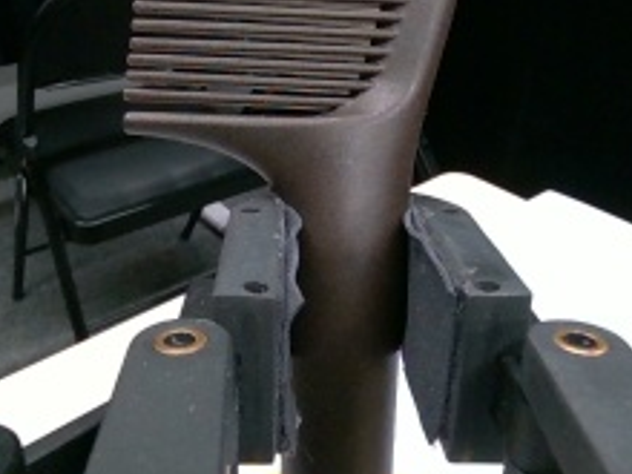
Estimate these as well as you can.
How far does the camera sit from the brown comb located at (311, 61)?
9.9 cm
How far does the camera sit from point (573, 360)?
7.1 cm
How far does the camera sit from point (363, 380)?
10.4 cm
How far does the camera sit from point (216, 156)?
109.6 cm
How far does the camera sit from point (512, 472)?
7.8 cm
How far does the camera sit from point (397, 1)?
9.7 cm
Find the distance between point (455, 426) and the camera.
8.4 cm
